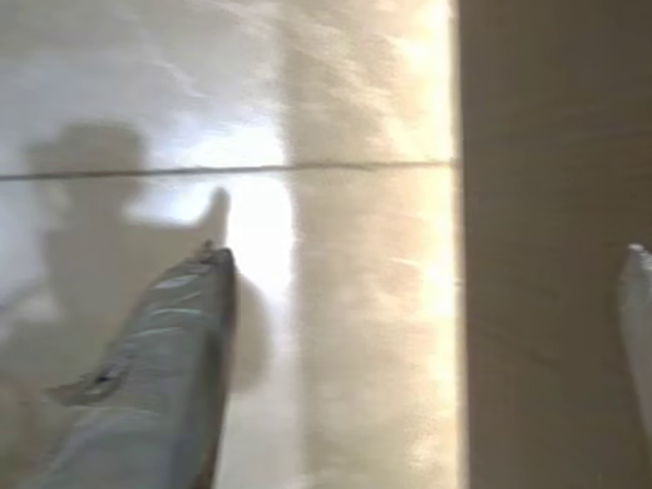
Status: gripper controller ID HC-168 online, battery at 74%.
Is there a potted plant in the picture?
No, there isn't.
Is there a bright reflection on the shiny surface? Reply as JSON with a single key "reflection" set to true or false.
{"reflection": true}
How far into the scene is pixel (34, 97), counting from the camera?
599 mm
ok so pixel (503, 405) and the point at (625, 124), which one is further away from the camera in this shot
Pixel (503, 405)
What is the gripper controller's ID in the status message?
The gripper controller's ID is HC-168.
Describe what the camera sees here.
A glossy, pale cream surface with a dark seam running across it fills the left and middle, with bright glare and soft shadows on it. A plain brown surface runs down the right side. A grey gripper finger with a worn, wrapped look reaches in from the lower left, and part of another pale one shows at the right edge.
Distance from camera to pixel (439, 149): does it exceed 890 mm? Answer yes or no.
No
